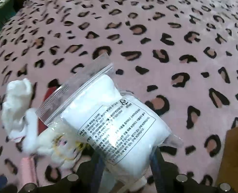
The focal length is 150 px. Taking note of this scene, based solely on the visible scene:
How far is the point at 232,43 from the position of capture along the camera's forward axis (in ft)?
0.894

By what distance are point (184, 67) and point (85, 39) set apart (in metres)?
0.223

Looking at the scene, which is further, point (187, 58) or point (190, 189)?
point (187, 58)

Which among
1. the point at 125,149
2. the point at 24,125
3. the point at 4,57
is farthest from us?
the point at 4,57

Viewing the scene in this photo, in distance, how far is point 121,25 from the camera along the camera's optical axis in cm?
32.3

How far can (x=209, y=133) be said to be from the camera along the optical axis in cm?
20.5

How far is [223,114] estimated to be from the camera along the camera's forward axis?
0.211 metres

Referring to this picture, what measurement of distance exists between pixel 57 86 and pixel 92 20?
7.79 inches

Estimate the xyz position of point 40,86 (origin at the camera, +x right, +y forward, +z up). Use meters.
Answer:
(-0.164, 0.282, 0.024)

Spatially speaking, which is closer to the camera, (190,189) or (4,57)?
(190,189)

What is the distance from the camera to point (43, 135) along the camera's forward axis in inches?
7.45

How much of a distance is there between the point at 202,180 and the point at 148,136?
157mm

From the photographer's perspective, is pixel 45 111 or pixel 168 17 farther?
pixel 168 17

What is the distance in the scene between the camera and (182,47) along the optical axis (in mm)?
278

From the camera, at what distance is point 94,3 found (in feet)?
1.244

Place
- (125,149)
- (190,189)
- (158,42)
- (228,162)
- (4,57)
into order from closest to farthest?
(190,189) < (125,149) < (228,162) < (158,42) < (4,57)

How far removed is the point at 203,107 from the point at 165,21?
0.719 feet

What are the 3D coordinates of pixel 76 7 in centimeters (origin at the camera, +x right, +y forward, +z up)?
(-13.3, 39.0, 28.0)

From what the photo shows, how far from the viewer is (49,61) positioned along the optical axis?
30.6 centimetres

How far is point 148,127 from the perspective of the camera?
11.6 centimetres

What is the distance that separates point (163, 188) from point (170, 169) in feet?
0.051

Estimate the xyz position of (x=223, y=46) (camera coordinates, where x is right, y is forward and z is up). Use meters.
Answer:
(0.237, 0.270, 0.123)

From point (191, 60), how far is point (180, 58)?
0.023 meters
